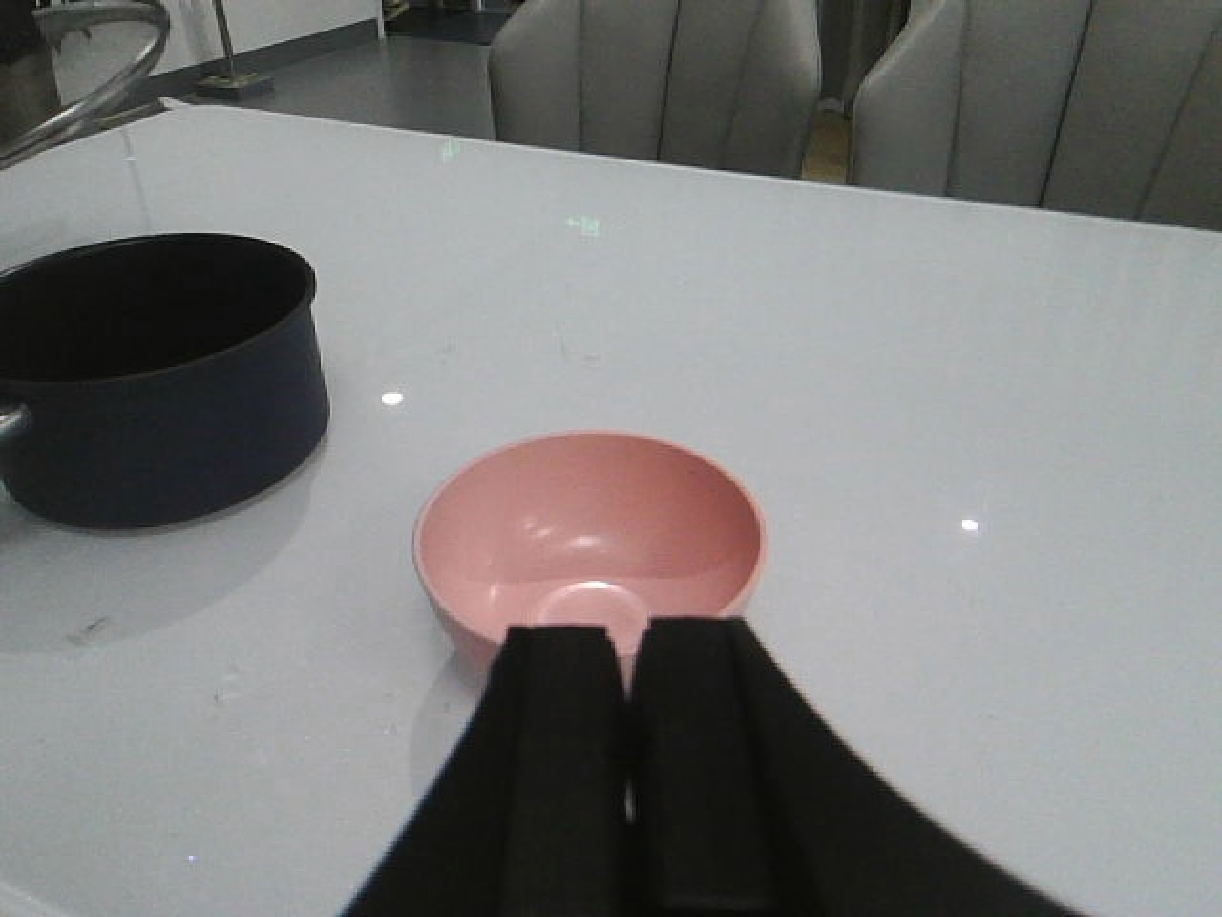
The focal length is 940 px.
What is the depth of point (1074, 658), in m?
0.387
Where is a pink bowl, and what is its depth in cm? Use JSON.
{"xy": [613, 530], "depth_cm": 42.2}
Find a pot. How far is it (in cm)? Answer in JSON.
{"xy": [163, 392], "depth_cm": 40.8}
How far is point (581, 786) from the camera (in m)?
0.087
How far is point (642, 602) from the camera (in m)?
0.400
